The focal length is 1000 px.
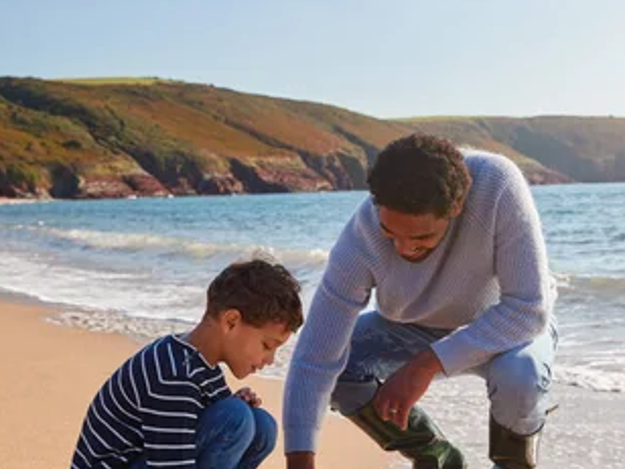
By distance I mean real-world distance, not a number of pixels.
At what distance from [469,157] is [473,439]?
5.31 ft

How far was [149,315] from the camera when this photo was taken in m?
8.68

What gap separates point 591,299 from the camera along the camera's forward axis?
941 cm

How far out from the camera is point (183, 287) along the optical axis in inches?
453

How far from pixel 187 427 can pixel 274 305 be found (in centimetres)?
38

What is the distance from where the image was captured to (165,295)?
10.5 metres

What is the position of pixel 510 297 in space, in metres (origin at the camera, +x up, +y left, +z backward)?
(-0.19, -0.58, -2.92)

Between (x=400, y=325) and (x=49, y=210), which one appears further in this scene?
(x=49, y=210)

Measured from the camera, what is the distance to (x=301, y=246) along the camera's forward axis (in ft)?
73.0

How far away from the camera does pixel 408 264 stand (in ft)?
10.1

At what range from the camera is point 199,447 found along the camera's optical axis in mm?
2662

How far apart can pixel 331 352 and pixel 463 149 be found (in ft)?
2.48

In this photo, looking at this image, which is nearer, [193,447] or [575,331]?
[193,447]

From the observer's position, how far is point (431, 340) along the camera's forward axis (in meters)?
3.29

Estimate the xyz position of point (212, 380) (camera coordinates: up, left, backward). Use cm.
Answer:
(-38, 26, -264)

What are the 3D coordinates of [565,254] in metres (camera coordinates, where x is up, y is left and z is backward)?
(-0.34, -4.30, -16.85)

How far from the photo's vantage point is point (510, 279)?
291cm

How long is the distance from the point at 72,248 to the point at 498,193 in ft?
58.4

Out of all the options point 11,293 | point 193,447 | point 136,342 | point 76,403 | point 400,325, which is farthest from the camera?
point 11,293

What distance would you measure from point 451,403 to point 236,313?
2.57m

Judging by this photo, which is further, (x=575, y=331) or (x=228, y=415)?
(x=575, y=331)

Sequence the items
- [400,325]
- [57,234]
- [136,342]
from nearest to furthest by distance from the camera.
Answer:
[400,325] → [136,342] → [57,234]

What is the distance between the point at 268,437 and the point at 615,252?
14.7 meters
